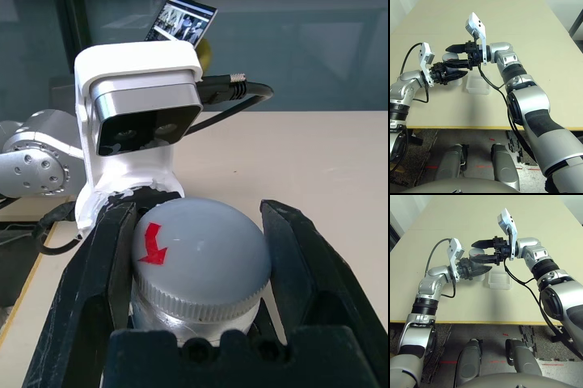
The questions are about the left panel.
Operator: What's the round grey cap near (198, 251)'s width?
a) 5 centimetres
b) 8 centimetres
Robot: a) 5 centimetres
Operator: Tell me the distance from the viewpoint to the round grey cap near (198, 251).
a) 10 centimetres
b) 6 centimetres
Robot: a) 10 centimetres
